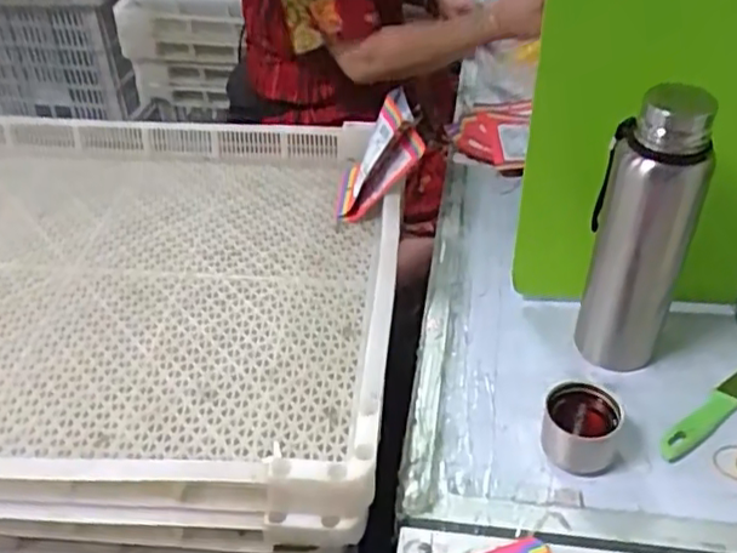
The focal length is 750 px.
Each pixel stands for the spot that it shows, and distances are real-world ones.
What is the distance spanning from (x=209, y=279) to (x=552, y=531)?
0.40m

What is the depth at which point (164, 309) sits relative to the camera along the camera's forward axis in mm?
727

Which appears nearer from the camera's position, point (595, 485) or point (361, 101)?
point (595, 485)

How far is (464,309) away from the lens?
2.501ft

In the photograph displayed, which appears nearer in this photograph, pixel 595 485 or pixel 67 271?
pixel 595 485

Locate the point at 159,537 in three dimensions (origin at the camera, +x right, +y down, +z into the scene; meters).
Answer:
(-0.168, 0.210, 0.607)

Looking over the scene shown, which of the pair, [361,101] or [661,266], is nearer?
[661,266]

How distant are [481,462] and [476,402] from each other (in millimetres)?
62

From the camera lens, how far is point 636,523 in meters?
0.58

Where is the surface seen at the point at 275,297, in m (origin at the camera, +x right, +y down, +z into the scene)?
(-0.091, 0.021, 0.740)

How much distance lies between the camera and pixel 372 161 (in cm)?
81.8

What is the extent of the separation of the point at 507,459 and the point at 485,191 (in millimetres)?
365

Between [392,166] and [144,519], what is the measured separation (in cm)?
41.2

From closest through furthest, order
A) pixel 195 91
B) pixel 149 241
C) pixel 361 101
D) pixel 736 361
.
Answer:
1. pixel 736 361
2. pixel 149 241
3. pixel 361 101
4. pixel 195 91

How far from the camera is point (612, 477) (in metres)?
0.61

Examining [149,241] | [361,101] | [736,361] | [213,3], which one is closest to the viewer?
[736,361]

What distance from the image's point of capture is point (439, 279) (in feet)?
2.59

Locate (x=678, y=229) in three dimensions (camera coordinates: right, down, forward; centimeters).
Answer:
(25.2, -3.8, 60.7)

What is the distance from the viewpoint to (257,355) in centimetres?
69.0

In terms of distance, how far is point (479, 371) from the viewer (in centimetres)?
70.3

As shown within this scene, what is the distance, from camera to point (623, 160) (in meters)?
0.59

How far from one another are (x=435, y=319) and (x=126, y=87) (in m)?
1.36

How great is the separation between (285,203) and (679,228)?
1.403 ft
